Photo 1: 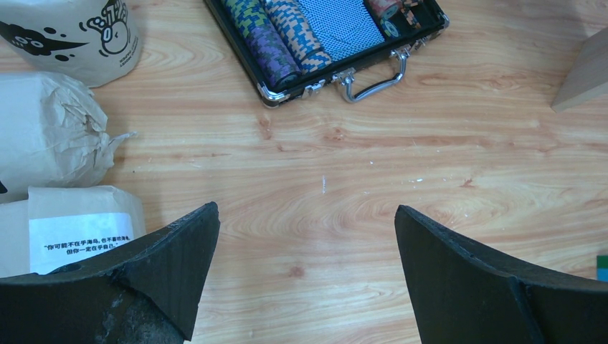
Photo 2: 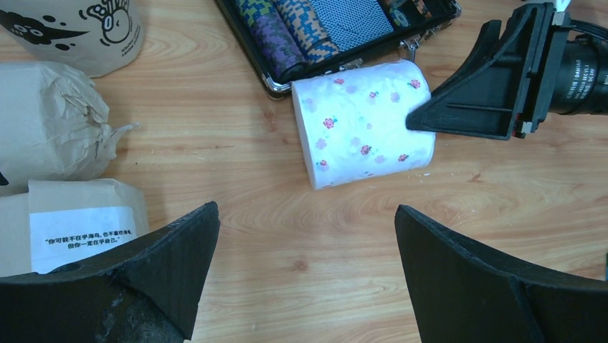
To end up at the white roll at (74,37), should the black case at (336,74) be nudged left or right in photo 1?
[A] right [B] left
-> B
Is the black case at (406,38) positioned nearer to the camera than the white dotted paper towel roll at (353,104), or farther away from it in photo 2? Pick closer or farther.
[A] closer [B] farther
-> B
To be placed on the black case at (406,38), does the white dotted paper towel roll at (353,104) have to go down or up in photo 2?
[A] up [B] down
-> A
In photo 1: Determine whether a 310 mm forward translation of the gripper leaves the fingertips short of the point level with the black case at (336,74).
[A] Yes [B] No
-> B
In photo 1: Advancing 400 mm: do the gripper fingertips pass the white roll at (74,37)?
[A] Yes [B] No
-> A
